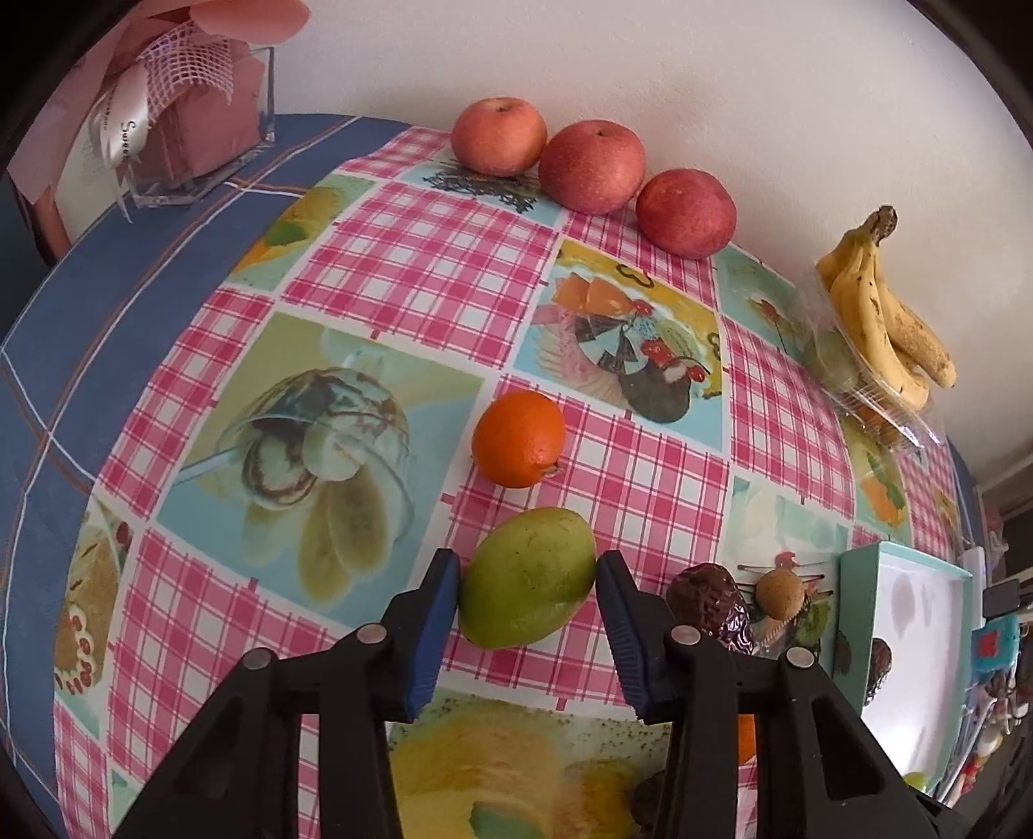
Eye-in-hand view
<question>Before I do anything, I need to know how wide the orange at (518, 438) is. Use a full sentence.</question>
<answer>The true width of the orange at (518, 438) is 0.030 metres.</answer>
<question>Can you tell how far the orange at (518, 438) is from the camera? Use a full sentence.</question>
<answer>The estimated depth of the orange at (518, 438) from the camera is 0.130 metres.</answer>
